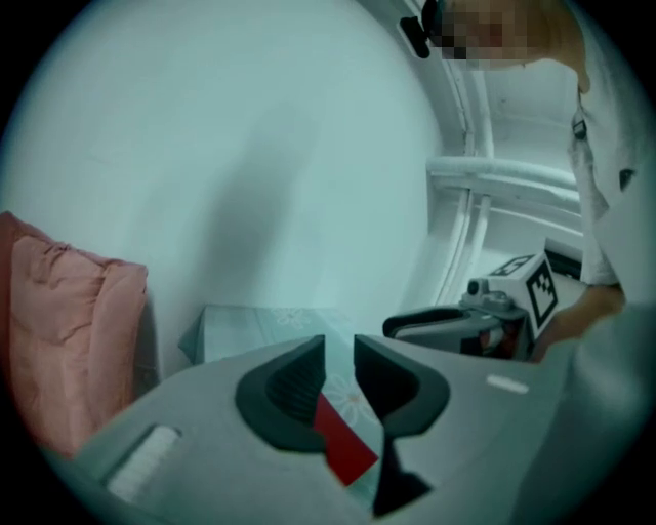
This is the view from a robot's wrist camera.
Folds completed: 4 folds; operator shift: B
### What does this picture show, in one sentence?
It shows a gripper's dark jaws in front of a flower-patterned surface, with a pink cushioned item on one side and a person with a marker-covered device on the other.

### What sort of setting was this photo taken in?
Indoors, in a pale-walled room

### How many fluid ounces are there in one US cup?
There are 8 US fluid ounces in one US cup.

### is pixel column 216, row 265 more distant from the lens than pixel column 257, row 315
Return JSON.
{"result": false}

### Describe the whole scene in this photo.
A fisheye view looks past a pair of dark gripper jaws towards a pale wall, with something red and a flower-patterned surface visible between and beyond the jaws. A padded pink item sits on the left. On the right, a person in a light top is next to another device that carries a block with black-and-white square markers.

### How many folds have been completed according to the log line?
4 folds

